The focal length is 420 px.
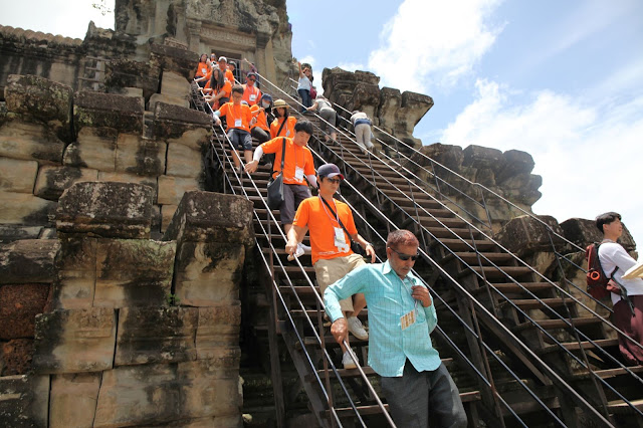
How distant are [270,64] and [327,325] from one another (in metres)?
14.0

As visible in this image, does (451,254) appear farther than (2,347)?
Yes

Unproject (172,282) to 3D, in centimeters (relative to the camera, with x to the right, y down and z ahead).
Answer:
(-136, 63, 385)

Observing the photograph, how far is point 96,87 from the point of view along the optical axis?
33.4ft

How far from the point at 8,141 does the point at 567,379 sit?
6.58 metres

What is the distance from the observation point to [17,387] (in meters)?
3.13

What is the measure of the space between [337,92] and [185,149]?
6565 mm

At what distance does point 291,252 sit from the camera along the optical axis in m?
3.65

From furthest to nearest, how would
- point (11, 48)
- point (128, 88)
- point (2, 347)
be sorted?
point (11, 48) > point (128, 88) > point (2, 347)

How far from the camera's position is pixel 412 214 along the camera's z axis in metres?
6.38

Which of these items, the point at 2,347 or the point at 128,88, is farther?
the point at 128,88

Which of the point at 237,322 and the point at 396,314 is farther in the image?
the point at 237,322

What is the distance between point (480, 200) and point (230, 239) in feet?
20.6

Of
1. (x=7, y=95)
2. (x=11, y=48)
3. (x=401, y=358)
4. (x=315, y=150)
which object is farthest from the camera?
(x=11, y=48)

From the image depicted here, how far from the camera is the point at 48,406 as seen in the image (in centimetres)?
314

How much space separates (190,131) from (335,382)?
3.65m

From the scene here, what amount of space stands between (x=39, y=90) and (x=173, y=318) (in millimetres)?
3433

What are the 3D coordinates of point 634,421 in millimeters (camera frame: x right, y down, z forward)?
(2822, 1871, 3814)

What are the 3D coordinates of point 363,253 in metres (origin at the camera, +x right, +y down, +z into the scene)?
(0.49, 0.47, 4.96)

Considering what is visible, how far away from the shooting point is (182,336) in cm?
362

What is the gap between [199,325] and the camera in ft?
12.1

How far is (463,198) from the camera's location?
8664 mm

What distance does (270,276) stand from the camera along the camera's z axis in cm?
405
